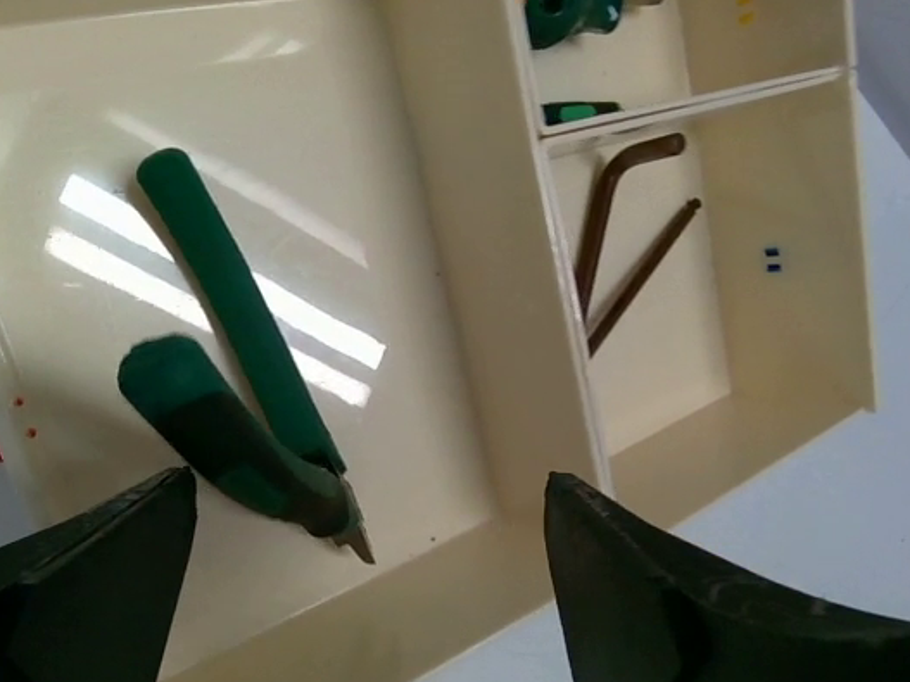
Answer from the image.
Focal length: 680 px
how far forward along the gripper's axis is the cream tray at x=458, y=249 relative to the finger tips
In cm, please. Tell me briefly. Roughly 13.3 cm ahead of the tips.
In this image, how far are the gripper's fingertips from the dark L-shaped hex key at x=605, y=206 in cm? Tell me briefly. roughly 21.5 cm
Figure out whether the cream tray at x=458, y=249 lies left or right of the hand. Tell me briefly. Right, that's it.
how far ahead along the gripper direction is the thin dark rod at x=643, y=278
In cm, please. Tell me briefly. Estimated 17.1 cm.
